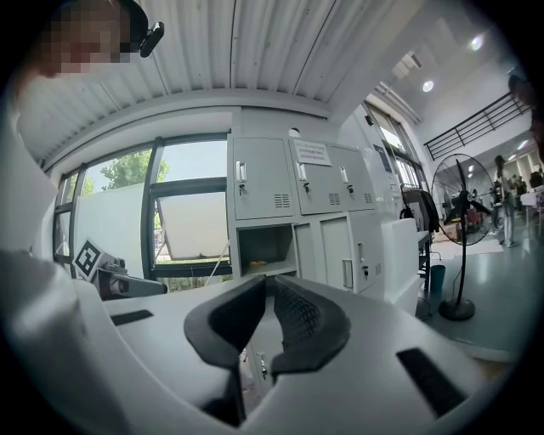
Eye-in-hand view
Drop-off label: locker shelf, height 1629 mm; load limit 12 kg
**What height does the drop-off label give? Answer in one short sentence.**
The label gives a height of 1629 mm.

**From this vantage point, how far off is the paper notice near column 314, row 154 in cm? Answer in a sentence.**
The estimated depth of the paper notice near column 314, row 154 from the camera is 65.9 cm.

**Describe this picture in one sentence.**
A wide-angle view past black gripper jaws shows grey metal lockers beside windows, a black standing fan on the right, a person with a blurred face at the upper left, and people in the background.

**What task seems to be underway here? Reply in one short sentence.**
Someone seems to be using a gripper near a set of grey lockers, possibly to open one or reach inside.

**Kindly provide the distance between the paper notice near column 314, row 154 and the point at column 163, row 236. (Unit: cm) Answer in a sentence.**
The direct distance between the paper notice near column 314, row 154 and the point at column 163, row 236 works out to 163.5 cm.

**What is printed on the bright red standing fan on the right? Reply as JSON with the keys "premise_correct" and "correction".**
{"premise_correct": false, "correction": "The standing fan on the right is black, not bright red, and no printing can be made out on it."}

